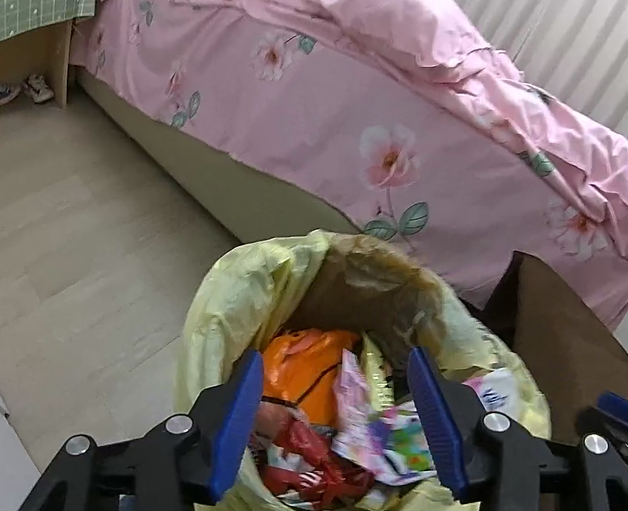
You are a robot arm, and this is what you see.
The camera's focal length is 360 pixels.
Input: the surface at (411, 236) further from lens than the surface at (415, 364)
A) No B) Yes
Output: B
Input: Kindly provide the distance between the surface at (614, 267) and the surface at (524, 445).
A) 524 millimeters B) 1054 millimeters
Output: A
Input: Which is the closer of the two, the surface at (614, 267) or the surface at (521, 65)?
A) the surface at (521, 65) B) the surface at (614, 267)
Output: B
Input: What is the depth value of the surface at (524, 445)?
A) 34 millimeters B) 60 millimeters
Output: B
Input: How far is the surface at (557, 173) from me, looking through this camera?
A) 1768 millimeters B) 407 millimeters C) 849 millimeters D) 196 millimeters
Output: B
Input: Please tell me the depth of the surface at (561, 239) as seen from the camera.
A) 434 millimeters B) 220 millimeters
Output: A
